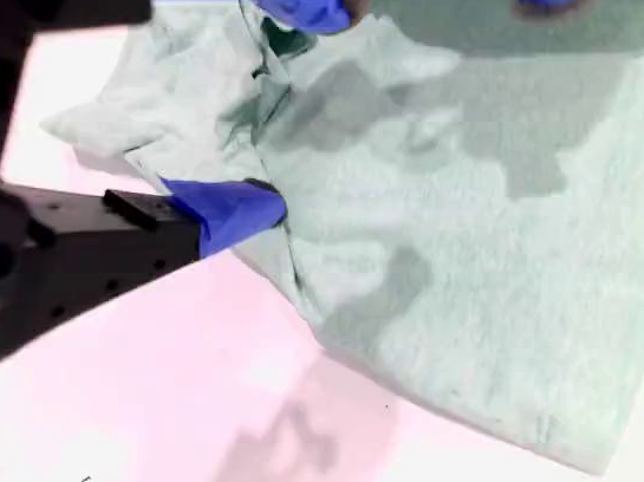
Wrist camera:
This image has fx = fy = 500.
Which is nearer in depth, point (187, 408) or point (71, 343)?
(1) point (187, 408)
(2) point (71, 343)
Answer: 1
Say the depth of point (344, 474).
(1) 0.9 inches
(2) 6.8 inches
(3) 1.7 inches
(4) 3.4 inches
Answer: 2
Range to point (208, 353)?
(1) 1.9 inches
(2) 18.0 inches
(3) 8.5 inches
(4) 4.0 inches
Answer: 3
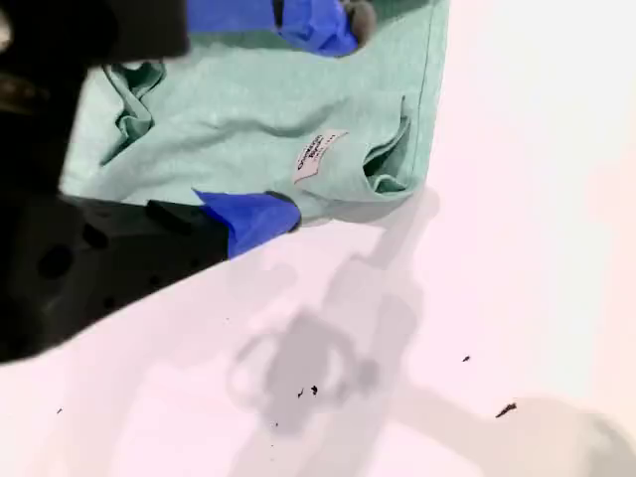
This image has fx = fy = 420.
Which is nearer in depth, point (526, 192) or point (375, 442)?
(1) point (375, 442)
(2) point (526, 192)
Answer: 2
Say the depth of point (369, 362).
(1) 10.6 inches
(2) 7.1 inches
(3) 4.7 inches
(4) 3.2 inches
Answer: 2
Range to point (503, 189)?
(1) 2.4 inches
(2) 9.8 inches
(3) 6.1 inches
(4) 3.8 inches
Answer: 3
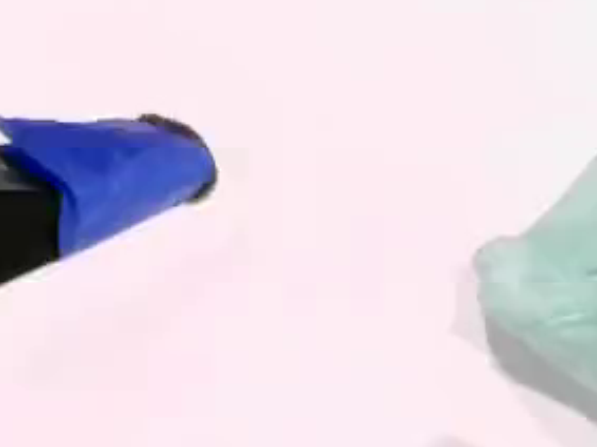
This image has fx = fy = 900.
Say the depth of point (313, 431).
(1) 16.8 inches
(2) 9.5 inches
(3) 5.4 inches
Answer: 2
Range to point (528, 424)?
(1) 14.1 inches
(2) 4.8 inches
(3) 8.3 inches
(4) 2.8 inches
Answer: 3
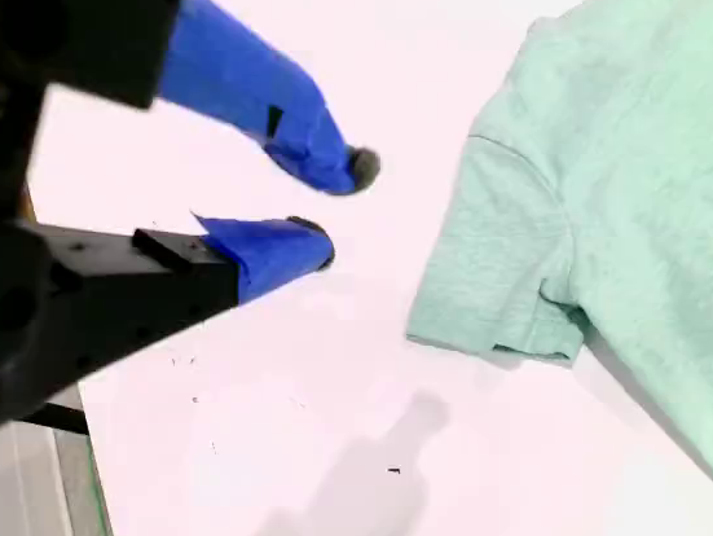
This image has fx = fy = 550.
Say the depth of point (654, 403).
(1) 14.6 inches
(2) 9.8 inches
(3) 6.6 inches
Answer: 3
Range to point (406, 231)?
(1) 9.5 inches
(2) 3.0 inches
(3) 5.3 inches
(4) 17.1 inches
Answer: 1
